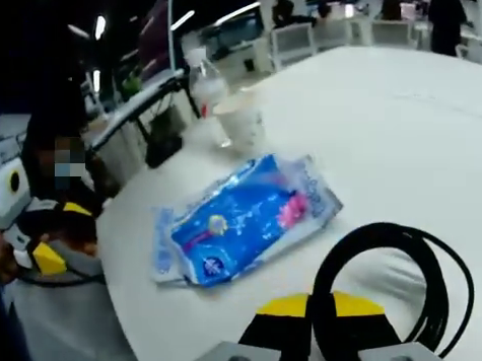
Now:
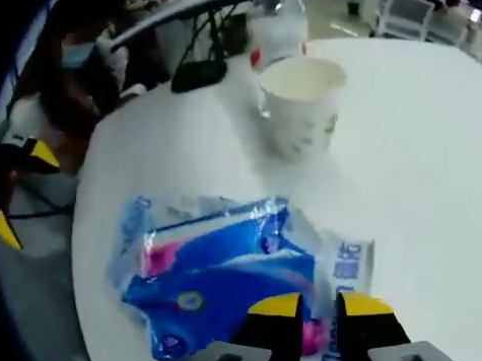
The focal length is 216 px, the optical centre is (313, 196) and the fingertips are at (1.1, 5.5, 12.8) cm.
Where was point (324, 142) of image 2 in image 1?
[261, 131]
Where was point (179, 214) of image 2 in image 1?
[192, 205]
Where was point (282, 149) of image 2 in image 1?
[242, 150]
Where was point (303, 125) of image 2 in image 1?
[247, 123]
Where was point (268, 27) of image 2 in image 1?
[205, 88]
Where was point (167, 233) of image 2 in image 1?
[190, 213]
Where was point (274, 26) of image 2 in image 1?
[208, 86]
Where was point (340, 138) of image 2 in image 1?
[272, 132]
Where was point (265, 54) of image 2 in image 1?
[208, 104]
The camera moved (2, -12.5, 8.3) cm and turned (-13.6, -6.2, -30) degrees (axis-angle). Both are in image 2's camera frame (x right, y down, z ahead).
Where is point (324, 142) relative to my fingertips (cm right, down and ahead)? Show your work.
In image 1: (261, 131)
Lens distortion: too large to triangulate
Depth by eye ≈ 17.9 cm
Right of the camera = (x − centre x) × depth ÷ focal length = (324 − 313) × 17.9 ÷ 216 = 0.9 cm
Down from the camera = (y − centre y) × depth ÷ focal length = (142 − 196) × 17.9 ÷ 216 = -4.5 cm
Offset = (right, down, depth) − fingertips = (0.9, -4.5, 17.9) − (1.1, 5.5, 12.8) = (-0.2, -10.0, 5.1) cm
If I closed now, would that point be between the fingertips? no
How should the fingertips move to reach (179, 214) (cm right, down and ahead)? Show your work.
In image 1: (192, 205)
Lens distortion: too large to triangulate
Depth by eye ≈ 14.8 cm
Right of the camera ≈ -10.7 cm
Down from the camera ≈ 1.4 cm
Offset = (right, down, depth) − fingertips = (-10.7, 1.4, 14.8) − (1.1, 5.5, 12.8) = (-11.8, -4.1, 2.0) cm
If I closed now, would that point be between the fingertips? no
